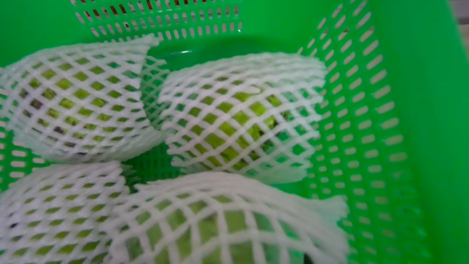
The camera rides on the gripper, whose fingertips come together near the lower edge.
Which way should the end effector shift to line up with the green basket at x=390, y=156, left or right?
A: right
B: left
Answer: A
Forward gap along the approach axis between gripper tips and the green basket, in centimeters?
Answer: 0.9 cm
